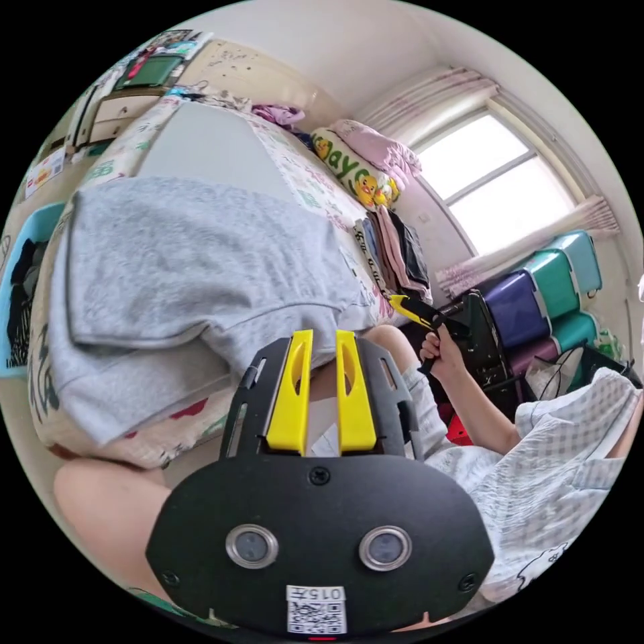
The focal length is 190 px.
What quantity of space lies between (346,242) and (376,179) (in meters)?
0.920

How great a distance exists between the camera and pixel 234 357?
183mm

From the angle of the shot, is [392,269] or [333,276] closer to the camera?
[333,276]

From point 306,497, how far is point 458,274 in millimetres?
1719

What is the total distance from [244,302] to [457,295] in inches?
62.65

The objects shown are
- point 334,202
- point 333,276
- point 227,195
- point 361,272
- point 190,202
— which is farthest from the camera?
point 334,202

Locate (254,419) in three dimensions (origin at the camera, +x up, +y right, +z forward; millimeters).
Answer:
(-36, -28, 66)

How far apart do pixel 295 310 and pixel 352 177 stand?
1449mm

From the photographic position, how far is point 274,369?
0.089 m

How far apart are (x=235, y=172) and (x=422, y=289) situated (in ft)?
2.811

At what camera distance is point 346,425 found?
66 millimetres

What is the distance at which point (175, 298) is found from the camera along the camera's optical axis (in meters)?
0.153

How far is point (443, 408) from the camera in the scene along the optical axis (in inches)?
37.04

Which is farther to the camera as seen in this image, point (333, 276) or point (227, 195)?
point (333, 276)

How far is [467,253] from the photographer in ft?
4.258

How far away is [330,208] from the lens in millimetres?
734

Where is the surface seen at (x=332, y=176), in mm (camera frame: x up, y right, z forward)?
(1182, 55, 1181)

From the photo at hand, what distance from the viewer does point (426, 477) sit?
0.138 ft

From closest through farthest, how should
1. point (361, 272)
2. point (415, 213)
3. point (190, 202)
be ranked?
1. point (190, 202)
2. point (361, 272)
3. point (415, 213)

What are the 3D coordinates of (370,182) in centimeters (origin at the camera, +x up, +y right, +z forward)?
(108.2, 33.6, 112.3)

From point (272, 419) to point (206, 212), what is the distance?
1.023 feet

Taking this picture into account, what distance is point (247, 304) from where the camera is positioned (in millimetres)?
219

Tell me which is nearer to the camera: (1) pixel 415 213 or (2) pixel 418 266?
(2) pixel 418 266
